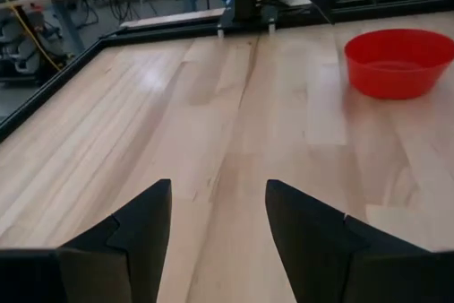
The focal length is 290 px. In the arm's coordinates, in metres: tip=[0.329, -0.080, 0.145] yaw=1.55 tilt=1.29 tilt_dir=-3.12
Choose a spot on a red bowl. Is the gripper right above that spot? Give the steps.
Red bowl: at (400, 62)
Going straight down, the gripper lands: below the picture
Error right in the picture ≈ 0.270 m
Error up in the picture ≈ 0.322 m
Picture right, in the arm's axes = (cos(yaw), sin(yaw)) = (cos(1.55), sin(1.55)) = (0.021, 1.000)
Picture up, in the arm's axes = (-sin(yaw), cos(yaw)) = (-1.000, 0.021)
Move = error right * picture right + error up * picture up = 0.270 * (0.021, 1.000) + 0.322 * (-1.000, 0.021) = (-0.316, 0.277) m
New position = tip + move = (0.329, -0.080) + (-0.316, 0.277) = (0.013, 0.197) m
Length of the move = sqrt((-0.316)^2 + 0.277^2) = 0.420 m
Lined up (within 0.02 m)? 0.420 >= 0.02, so no
